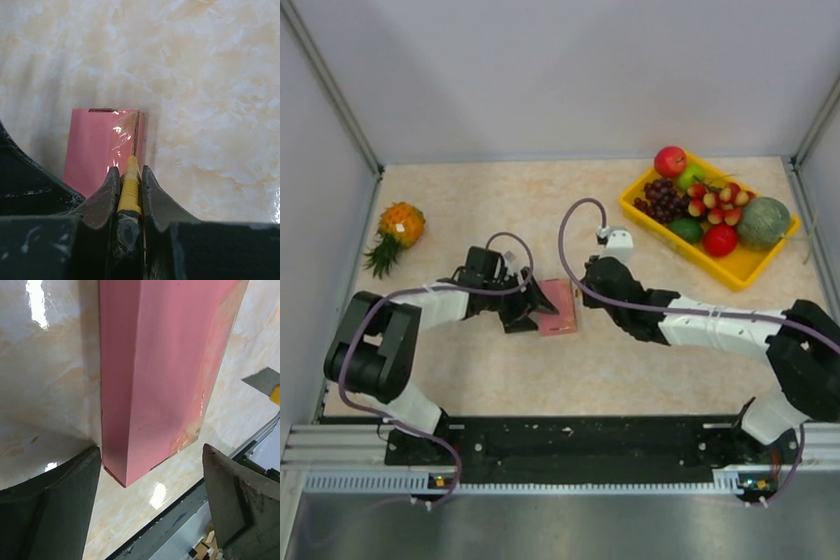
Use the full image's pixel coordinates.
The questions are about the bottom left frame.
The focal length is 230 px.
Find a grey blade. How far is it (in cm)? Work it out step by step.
Position in the image: (262, 380)
Edge pixels: (260, 391), (272, 369)
Span in pixels = √((272 - 260)² + (391 - 369)²) = 25 px
Physical span ≈ 1.6 cm
Depth = focal length × physical span / span in pixels = 230 × 1.6 / 25 = 14.7 cm
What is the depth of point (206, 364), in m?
0.139
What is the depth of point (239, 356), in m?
0.242
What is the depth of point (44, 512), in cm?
7.3
